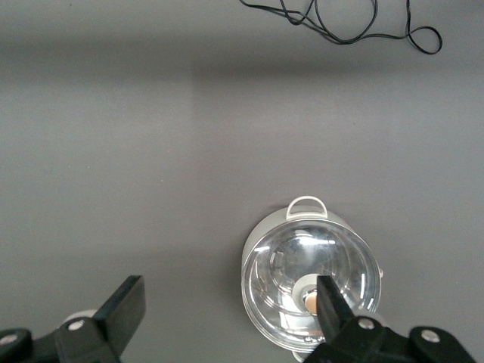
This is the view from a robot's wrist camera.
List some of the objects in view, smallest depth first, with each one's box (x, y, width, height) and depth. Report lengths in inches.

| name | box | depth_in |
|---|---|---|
| black cable | [239, 0, 204, 54] | 23.4 |
| clear glass lid | [242, 219, 138, 133] | 24.1 |

